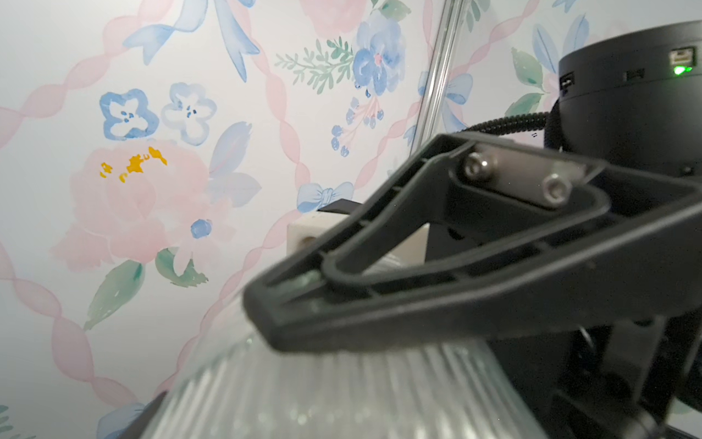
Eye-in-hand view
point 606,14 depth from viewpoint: 60.6 cm
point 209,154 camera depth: 50.0 cm
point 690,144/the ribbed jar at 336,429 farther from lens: point 690,144
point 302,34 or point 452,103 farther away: point 452,103
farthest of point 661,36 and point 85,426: point 85,426
